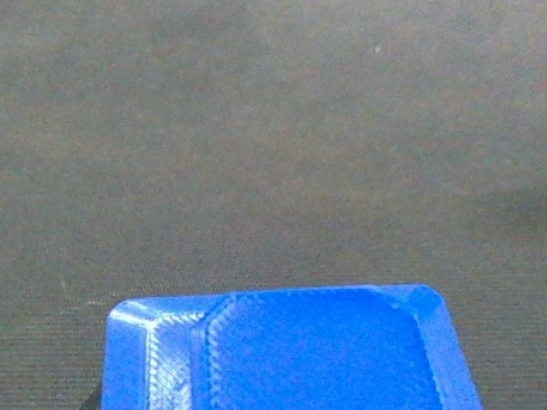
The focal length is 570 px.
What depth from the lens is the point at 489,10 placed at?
50.0cm

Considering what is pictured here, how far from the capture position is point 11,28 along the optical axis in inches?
18.07

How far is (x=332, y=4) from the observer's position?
0.51 m

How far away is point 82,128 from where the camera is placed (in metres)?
0.35

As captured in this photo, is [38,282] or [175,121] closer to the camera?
[38,282]

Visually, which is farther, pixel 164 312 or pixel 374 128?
pixel 374 128

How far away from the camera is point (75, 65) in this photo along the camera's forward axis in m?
0.41

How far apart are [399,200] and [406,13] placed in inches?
9.91

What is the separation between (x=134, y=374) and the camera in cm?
6.6

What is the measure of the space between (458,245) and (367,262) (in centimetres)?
4.5

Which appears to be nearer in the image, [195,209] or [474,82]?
[195,209]

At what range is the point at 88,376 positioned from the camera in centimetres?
21.0

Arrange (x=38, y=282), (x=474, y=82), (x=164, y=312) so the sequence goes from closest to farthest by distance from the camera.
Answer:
(x=164, y=312), (x=38, y=282), (x=474, y=82)

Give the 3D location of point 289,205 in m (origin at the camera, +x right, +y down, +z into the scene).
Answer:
(0.008, 0.001, 0.294)

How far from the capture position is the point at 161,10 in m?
0.49

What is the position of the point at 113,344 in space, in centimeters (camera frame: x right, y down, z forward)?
(-2.0, 1.8, 6.9)

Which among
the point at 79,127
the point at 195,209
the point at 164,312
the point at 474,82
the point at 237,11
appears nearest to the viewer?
the point at 164,312

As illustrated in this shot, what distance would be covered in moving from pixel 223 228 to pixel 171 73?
0.551 feet

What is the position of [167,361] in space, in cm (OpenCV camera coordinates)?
(-1.3, 1.9, 6.7)

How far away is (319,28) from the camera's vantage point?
465mm

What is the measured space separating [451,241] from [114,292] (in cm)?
15.7

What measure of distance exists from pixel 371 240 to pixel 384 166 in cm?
6.1

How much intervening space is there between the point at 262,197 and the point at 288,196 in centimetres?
1.3
